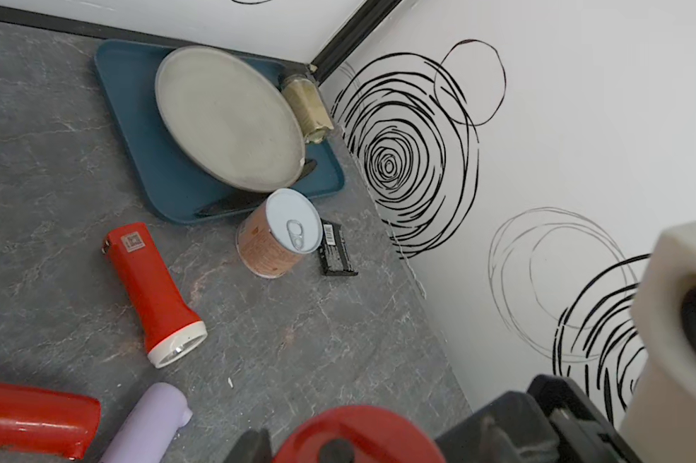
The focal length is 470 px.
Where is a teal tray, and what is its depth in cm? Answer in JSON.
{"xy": [182, 189], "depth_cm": 50.7}
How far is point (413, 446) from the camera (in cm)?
8.2
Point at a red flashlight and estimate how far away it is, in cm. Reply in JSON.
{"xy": [173, 327], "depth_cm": 38.8}
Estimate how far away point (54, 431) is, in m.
0.310
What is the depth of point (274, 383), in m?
0.476
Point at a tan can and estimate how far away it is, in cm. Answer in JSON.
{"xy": [281, 231], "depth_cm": 50.0}
